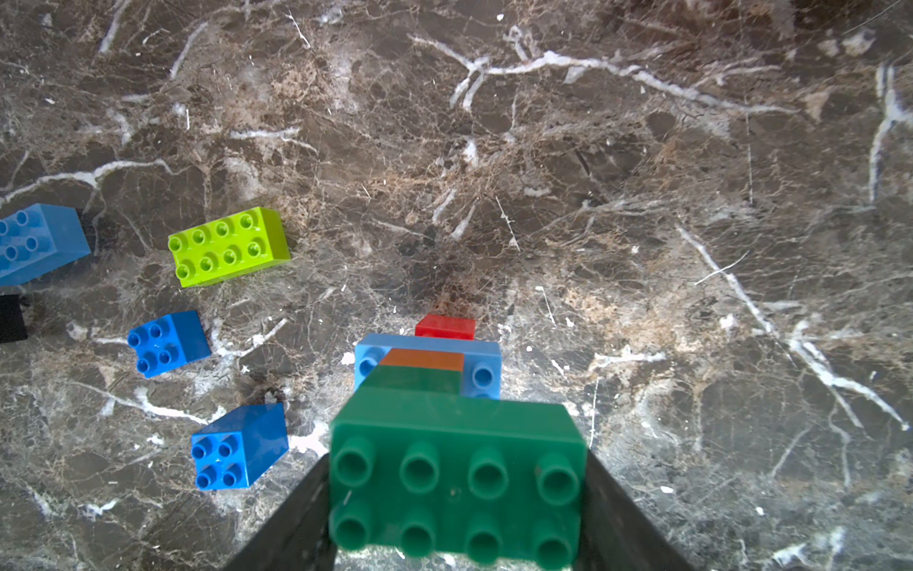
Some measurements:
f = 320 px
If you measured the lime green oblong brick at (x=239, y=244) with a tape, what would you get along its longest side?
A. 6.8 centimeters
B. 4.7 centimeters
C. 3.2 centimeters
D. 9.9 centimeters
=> A.
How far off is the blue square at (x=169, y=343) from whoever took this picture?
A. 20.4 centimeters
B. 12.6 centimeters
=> A.
